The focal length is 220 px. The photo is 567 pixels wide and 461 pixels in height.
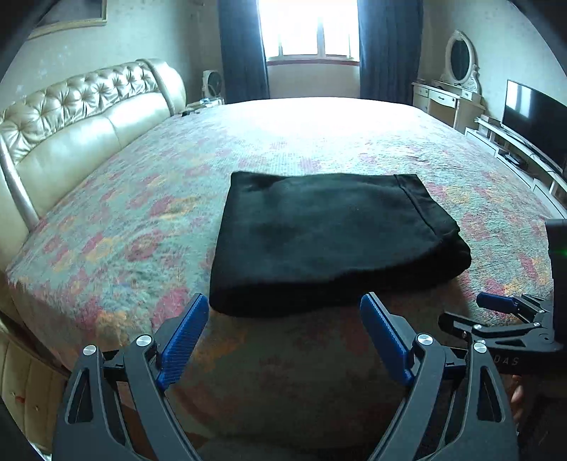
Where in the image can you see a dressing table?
(450,99)

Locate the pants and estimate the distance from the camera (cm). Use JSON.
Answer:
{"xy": [329, 237], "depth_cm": 21.1}

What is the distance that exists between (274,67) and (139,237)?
310.2cm

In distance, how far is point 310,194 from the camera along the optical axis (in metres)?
0.273

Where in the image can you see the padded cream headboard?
(82,120)

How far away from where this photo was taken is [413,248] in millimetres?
183

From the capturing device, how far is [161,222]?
0.343 meters

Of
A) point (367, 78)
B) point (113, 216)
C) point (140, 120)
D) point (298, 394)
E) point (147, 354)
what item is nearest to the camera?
point (147, 354)

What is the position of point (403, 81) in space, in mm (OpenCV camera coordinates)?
(1643, -2133, 2039)

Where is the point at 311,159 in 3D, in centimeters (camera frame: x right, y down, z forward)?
(6.7, -18.7, 48.6)

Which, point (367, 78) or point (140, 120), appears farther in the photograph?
point (367, 78)

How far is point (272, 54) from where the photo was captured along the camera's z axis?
86.96 inches

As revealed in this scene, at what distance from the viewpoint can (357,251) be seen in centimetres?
19.3

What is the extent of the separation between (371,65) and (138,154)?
2.915 metres

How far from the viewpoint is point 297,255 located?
20.0cm

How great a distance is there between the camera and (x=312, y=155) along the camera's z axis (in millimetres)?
500

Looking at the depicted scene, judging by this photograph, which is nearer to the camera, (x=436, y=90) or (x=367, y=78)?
(x=436, y=90)

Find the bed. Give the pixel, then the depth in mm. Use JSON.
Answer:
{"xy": [117, 248], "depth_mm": 302}

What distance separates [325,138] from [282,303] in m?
0.553

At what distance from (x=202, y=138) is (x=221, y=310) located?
73.6cm

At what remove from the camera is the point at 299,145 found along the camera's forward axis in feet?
1.846

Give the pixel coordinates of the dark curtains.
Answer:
[389,46]
